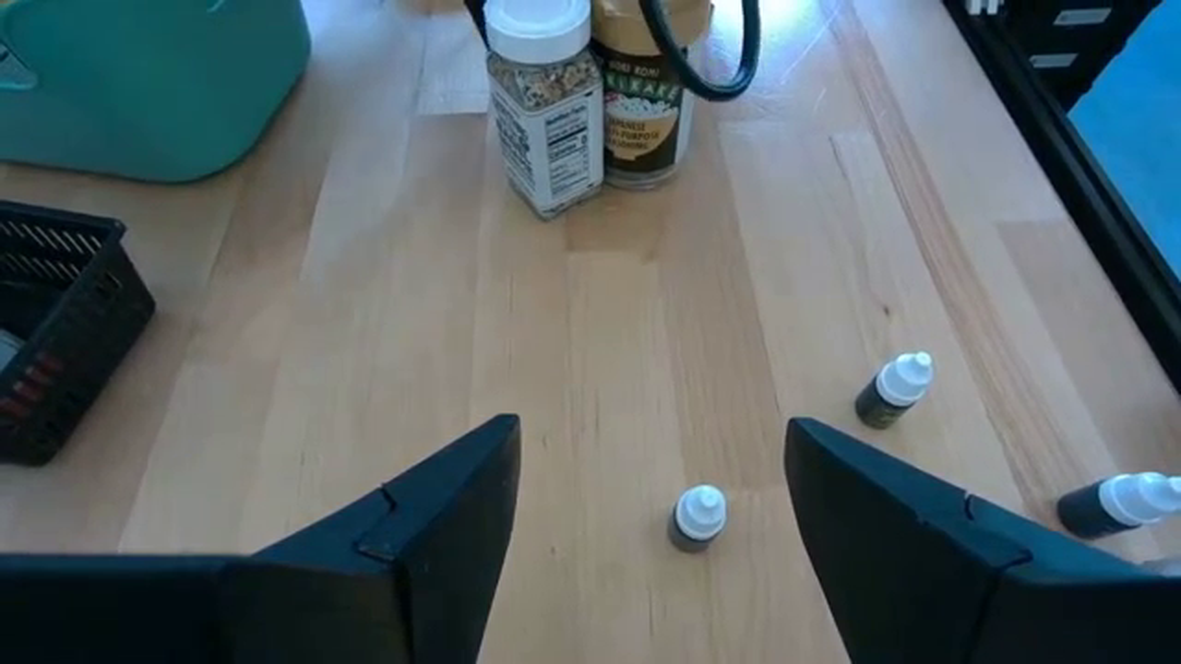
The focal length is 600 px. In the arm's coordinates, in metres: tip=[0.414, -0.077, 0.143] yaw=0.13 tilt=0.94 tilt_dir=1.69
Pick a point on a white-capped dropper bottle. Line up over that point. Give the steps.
White-capped dropper bottle: at (1126, 500)
Going straight down, the gripper lands at: (620, 597)
Gap right in the image ≈ 0.186 m
Gap up in the image ≈ 0.026 m
Image right, in the arm's axes = (cos(yaw), sin(yaw)) = (cos(0.13), sin(0.13)) = (0.992, 0.130)
Image up, in the arm's axes = (-sin(yaw), cos(yaw)) = (-0.130, 0.992)
Move = gap right × image right + gap up × image up = 0.186 × (0.992, 0.130) + 0.026 × (-0.130, 0.992) = (0.181, 0.050) m
Target = tip + move = (0.414, -0.077) + (0.181, 0.050) = (0.595, -0.027) m
Length of the move = √(0.181² + 0.050²) = 0.188 m
Already lined up (within 0.02 m)? 0.188 ≥ 0.02, so no
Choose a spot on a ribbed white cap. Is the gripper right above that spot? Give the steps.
Ribbed white cap: at (560, 35)
Going straight down, the gripper lands at: (620, 597)
Gap right in the image ≈ -0.024 m
Gap up in the image ≈ 0.193 m
Image right, in the arm's axes = (cos(yaw), sin(yaw)) = (cos(0.13), sin(0.13)) = (0.992, 0.130)
Image up, in the arm's axes = (-sin(yaw), cos(yaw)) = (-0.130, 0.992)
Move = gap right × image right + gap up × image up = -0.024 × (0.992, 0.130) + 0.193 × (-0.130, 0.992) = (-0.049, 0.188) m
Target = tip + move = (0.414, -0.077) + (-0.049, 0.188) = (0.365, 0.111) m
Length of the move = √((-0.049)² + 0.188²) = 0.194 m
Lined up (within 0.02 m)? 0.194 ≥ 0.02, so no
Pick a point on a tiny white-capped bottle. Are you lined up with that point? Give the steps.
Tiny white-capped bottle: at (899, 384)
Going straight down, the gripper lands at: (620, 597)
Gap right in the image ≈ 0.113 m
Gap up in the image ≈ 0.072 m
Image right, in the arm's axes = (cos(yaw), sin(yaw)) = (cos(0.13), sin(0.13)) = (0.992, 0.130)
Image up, in the arm's axes = (-sin(yaw), cos(yaw)) = (-0.130, 0.992)
Move = gap right × image right + gap up × image up = 0.113 × (0.992, 0.130) + 0.072 × (-0.130, 0.992) = (0.103, 0.086) m
Target = tip + move = (0.414, -0.077) + (0.103, 0.086) = (0.517, 0.009) m
Length of the move = √(0.103² + 0.086²) = 0.134 m
Lined up (within 0.02 m)? 0.134 ≥ 0.02, so no
